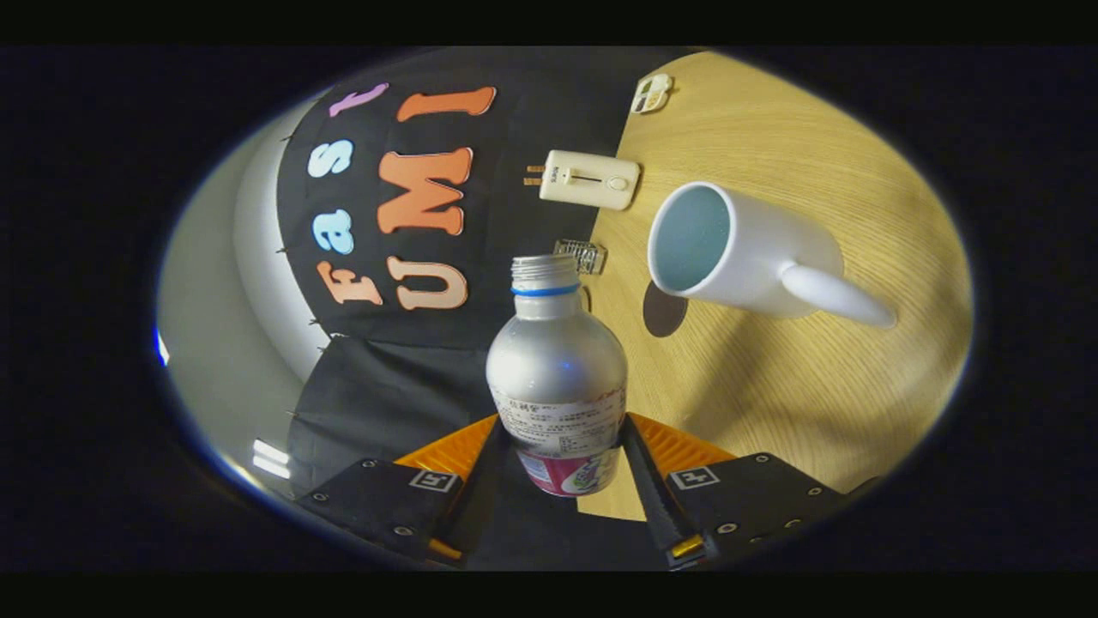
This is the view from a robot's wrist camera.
object width the bottle = 5.6 centimeters
farthest of the dark round coaster at pixel (665,307) and the white cup = the dark round coaster
distance camera to the bottle = 9.8 centimeters
